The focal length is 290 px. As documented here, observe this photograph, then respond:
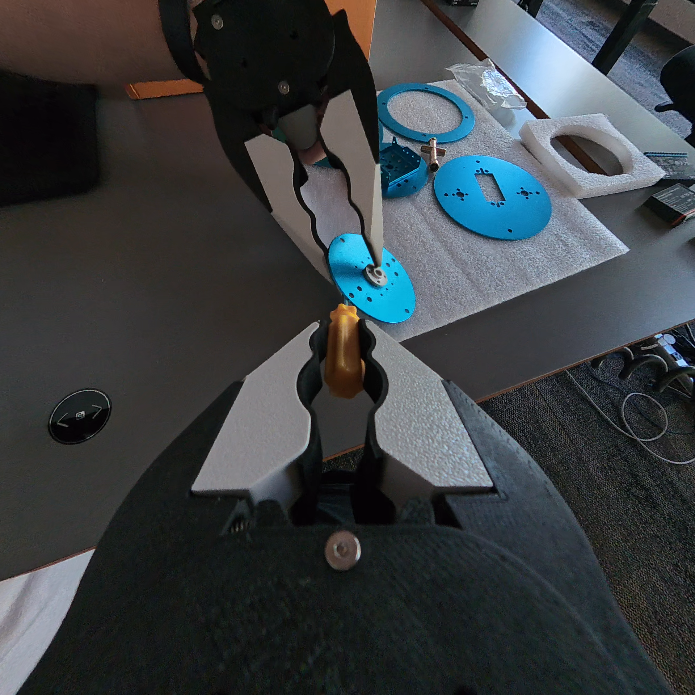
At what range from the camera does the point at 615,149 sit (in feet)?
1.130

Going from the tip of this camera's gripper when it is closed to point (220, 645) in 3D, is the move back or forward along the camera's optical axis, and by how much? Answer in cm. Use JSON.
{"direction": "back", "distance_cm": 11.3}

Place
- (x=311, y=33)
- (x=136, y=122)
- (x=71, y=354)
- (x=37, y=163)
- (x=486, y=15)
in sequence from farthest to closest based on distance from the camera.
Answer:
(x=486, y=15), (x=136, y=122), (x=37, y=163), (x=71, y=354), (x=311, y=33)

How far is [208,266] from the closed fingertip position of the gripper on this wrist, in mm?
150

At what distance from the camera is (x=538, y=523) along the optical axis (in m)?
0.057

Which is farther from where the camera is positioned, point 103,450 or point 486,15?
point 486,15

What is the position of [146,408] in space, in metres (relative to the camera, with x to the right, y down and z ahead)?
(-0.130, 0.040, 0.189)

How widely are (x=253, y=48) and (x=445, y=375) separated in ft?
0.742

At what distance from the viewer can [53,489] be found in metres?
0.167

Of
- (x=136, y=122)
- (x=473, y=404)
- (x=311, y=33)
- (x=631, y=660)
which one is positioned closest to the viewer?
(x=631, y=660)

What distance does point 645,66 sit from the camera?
196.0cm

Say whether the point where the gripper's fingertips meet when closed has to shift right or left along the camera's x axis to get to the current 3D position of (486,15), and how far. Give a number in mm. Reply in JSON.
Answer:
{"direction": "right", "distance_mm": 232}

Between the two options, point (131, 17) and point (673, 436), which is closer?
point (131, 17)

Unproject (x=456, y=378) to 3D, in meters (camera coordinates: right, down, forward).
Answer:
(0.080, 0.023, 0.214)

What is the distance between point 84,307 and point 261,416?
22.1 cm

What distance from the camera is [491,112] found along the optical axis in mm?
365

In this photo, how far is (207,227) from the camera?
0.834ft

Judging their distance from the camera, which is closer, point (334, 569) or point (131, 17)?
point (334, 569)

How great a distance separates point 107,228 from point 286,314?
0.174 meters

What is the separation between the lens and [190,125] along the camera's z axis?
309mm

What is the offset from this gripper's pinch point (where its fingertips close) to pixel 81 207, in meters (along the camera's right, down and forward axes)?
(-0.229, -0.108, 0.100)

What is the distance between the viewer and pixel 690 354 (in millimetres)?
1009

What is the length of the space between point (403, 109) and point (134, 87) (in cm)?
29.1

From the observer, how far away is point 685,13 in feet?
6.678

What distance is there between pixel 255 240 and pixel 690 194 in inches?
17.87

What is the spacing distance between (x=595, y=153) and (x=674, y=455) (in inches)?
42.92

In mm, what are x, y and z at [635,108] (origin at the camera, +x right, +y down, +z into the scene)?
(390, -324, 396)
